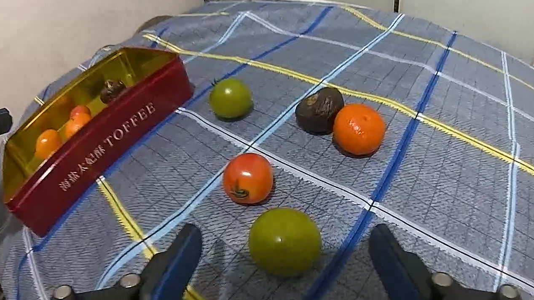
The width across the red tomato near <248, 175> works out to 3 centimeters.
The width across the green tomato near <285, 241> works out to 4 centimeters.
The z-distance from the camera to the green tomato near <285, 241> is 11 centimeters.
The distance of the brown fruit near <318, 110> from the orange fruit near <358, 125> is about 3 centimeters.
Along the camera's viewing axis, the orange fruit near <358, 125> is 17 centimeters out.
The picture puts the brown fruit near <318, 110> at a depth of 19 centimeters.
